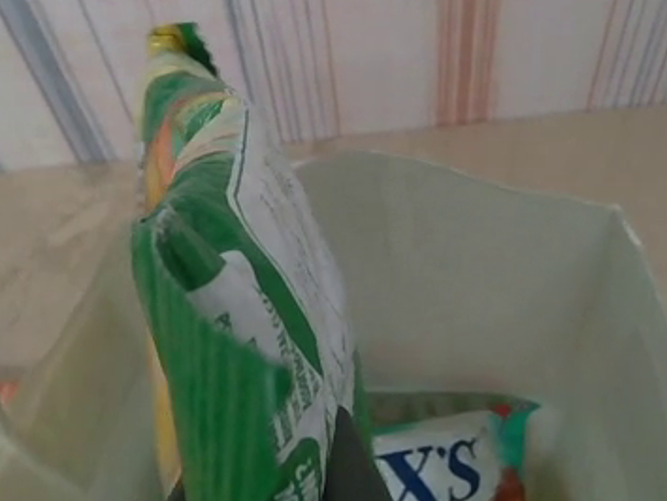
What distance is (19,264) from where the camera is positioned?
19.37 inches

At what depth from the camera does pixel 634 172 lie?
0.491 m

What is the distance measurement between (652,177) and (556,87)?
8.4 cm

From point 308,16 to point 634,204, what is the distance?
234mm

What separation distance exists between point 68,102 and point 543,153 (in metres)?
0.321

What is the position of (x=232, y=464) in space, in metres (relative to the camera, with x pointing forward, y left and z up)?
(0.068, 0.009, -0.019)

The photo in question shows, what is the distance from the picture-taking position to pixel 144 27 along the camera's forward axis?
1.431ft

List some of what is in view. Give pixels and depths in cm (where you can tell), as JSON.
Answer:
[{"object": "green packet", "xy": [232, 315], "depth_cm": 7.1}, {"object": "teal packet", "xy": [453, 494]}, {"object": "paper bag", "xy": [509, 296]}]

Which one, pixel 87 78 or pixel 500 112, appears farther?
pixel 500 112

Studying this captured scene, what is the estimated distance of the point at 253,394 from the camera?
0.068m

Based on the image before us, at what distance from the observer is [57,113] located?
49.2 cm

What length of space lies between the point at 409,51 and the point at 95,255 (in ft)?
0.810

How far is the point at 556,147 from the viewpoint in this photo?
0.506m

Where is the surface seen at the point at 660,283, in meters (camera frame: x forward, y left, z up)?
(0.450, -0.189, -0.018)

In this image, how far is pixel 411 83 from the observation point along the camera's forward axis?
49.1cm

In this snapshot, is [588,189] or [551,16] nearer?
[551,16]

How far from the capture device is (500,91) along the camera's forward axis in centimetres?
50.1
